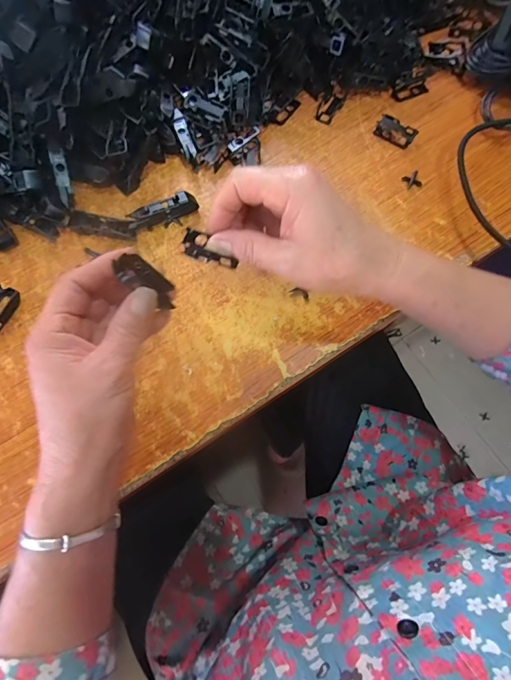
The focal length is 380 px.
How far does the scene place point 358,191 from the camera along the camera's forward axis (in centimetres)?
37.2

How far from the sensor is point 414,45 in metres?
0.40

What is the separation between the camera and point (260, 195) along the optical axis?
241 mm

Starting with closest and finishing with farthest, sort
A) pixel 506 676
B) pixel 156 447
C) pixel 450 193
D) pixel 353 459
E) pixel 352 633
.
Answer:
pixel 506 676 → pixel 352 633 → pixel 156 447 → pixel 450 193 → pixel 353 459

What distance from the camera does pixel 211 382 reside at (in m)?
0.32

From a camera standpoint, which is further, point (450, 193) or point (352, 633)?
point (450, 193)

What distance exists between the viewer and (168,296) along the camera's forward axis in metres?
0.28

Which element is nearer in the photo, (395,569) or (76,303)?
(76,303)

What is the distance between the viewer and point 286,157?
0.39 m

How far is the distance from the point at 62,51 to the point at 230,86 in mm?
155

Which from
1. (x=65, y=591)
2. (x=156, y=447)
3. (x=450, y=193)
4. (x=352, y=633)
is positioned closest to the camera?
(x=65, y=591)

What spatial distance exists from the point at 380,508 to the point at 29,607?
0.32 metres

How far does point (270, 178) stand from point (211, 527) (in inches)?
15.15

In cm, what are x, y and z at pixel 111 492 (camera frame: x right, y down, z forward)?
(-9.1, 9.7, 24.2)

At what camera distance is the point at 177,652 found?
37.3 centimetres

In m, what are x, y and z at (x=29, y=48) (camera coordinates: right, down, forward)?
(-0.204, -0.264, 0.344)

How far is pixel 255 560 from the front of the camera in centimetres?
41.7

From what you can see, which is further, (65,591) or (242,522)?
(242,522)

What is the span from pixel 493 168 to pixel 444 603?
381 millimetres

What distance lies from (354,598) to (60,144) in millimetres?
449

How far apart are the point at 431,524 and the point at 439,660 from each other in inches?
5.46

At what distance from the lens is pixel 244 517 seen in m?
0.47

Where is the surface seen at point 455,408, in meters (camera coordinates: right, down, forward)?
(0.467, 0.160, 0.891)
